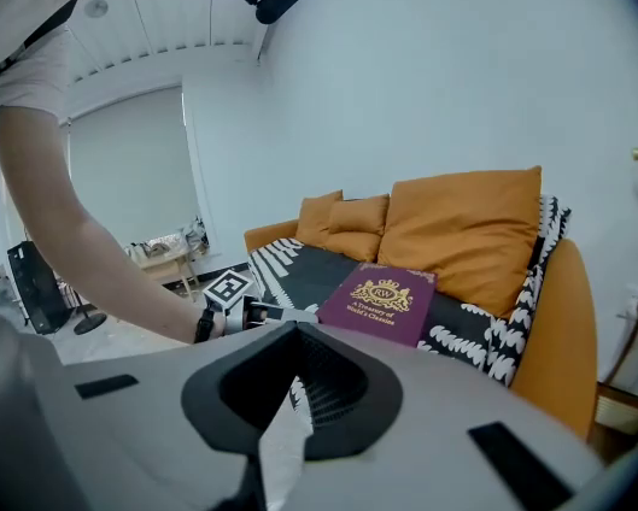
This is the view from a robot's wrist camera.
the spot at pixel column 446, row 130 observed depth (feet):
2
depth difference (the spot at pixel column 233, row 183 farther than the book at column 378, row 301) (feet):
6
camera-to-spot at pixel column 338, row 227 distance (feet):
4
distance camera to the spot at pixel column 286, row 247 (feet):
4
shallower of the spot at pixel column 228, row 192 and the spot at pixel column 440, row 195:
spot at pixel column 440, row 195
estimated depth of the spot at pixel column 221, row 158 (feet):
7
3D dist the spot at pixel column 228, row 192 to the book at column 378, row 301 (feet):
8
